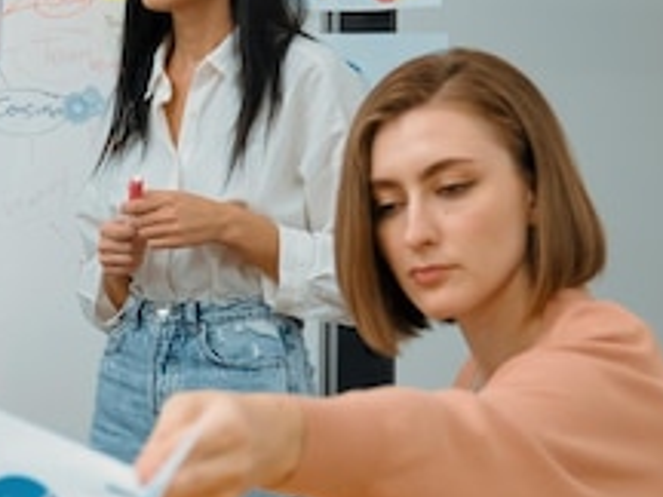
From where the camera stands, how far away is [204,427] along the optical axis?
1.00 metres

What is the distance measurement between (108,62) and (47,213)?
0.27 meters

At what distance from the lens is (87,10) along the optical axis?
10.1 ft

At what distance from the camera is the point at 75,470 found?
83 cm

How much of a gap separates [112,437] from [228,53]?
22.1 inches

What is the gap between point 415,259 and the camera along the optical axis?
162cm

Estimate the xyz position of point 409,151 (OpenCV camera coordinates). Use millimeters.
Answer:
(68, -84, 1618)

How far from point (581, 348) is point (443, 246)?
191 mm

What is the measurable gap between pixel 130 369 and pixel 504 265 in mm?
985

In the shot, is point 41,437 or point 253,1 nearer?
point 41,437

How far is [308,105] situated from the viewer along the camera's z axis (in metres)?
2.57

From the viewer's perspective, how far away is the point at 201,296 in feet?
8.25

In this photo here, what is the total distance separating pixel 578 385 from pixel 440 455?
0.18 meters

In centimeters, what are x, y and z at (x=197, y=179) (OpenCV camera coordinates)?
(-19, -10, 259)

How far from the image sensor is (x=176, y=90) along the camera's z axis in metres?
2.65

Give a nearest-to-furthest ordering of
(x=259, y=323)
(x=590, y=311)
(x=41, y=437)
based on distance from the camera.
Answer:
(x=41, y=437) < (x=590, y=311) < (x=259, y=323)

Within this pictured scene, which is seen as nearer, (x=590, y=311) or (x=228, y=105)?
(x=590, y=311)

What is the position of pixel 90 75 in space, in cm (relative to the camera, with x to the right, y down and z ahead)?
(-41, -29, 308)

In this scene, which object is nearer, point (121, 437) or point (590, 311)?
point (590, 311)

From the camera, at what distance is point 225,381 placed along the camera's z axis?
2452mm

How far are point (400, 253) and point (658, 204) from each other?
2.01m

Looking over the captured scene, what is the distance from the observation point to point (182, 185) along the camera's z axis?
8.49 feet

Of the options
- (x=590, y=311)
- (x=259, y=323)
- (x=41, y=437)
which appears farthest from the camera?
(x=259, y=323)
